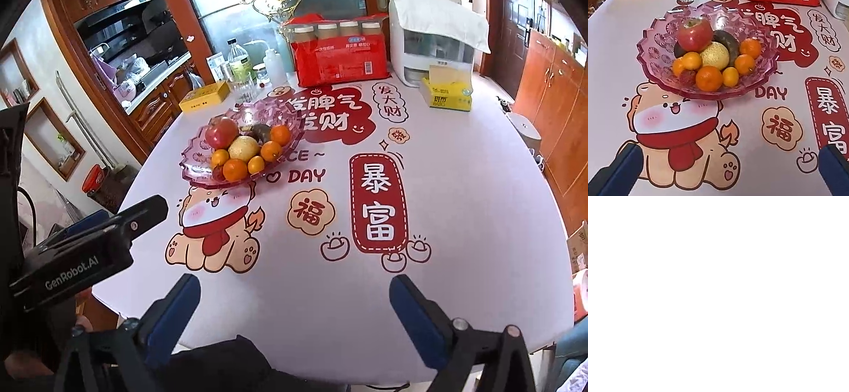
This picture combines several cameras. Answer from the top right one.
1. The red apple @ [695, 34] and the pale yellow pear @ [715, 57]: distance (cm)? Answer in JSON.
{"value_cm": 5.5}
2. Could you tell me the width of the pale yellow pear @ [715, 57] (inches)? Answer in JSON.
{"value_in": 2.1}
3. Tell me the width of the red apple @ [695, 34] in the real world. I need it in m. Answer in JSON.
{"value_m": 0.064}
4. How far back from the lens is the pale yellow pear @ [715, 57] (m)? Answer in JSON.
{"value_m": 0.368}
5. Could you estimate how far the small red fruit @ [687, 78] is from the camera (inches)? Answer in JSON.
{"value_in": 14.0}
